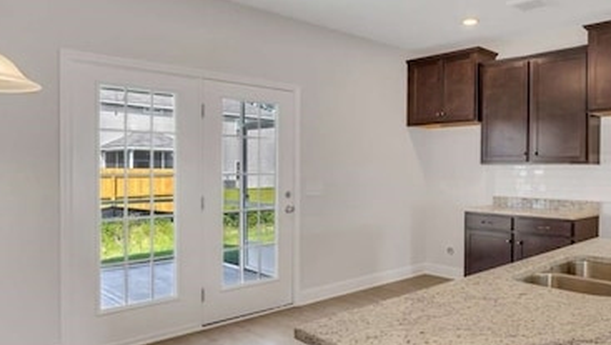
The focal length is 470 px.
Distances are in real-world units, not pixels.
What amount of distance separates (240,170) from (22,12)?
186 cm

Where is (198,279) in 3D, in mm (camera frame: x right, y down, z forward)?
(-831, 861, 3988)

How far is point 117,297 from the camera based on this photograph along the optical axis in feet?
12.0

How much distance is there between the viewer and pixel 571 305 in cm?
137

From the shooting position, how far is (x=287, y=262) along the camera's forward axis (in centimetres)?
452

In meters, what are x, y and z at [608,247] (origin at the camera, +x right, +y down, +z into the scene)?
(1.59, 0.40, 2.28)

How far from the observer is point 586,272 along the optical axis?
206cm

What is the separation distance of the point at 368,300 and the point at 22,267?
2837 mm

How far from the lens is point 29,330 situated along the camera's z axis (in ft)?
10.9

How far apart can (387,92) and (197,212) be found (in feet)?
8.48

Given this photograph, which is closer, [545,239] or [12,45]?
[12,45]

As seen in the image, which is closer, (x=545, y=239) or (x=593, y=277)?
(x=593, y=277)

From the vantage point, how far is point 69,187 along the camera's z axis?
11.3 ft

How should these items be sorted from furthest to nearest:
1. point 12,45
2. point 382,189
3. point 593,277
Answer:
point 382,189 → point 12,45 → point 593,277

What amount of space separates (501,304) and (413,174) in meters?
4.32

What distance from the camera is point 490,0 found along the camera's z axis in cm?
377

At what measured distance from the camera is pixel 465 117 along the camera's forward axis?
16.0 ft

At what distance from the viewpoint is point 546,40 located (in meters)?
4.51

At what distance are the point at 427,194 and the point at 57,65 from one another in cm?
408

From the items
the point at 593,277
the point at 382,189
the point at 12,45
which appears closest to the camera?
the point at 593,277

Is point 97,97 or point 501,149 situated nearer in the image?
point 97,97

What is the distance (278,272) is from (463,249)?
84.4 inches

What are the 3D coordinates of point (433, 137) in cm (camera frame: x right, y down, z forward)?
(162, -44, 571)
